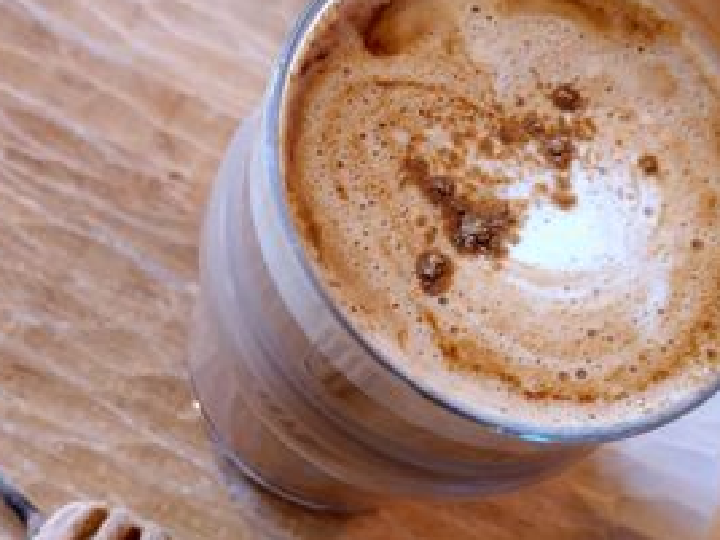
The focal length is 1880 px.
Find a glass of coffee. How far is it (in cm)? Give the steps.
Pixel: (479, 227)
Edges: (221, 447), (699, 38)
Apparent size = √((699 - 221)² + (447 - 38)²) = 629 px
Real size ≈ 10.7 cm
Depth = focal length × real size / apparent size = 1880 × 10.7 / 629 = 32.0 cm
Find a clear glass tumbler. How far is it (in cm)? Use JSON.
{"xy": [318, 355], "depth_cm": 31.2}
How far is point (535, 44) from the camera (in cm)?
32.9
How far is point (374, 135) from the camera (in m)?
0.317
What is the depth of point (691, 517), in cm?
37.1
